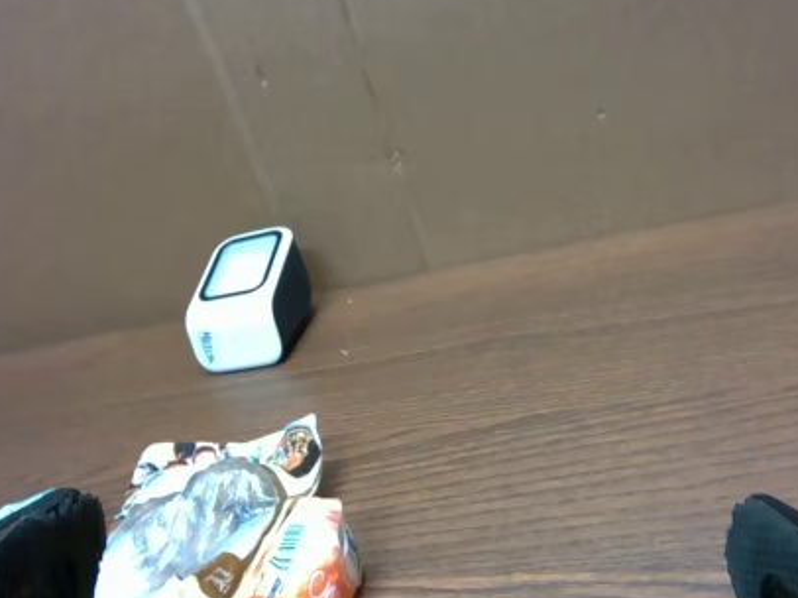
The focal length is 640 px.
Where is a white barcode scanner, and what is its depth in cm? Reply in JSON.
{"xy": [250, 305], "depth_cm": 55.7}
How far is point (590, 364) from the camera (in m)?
0.438
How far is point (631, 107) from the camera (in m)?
0.557
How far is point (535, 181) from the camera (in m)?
0.604
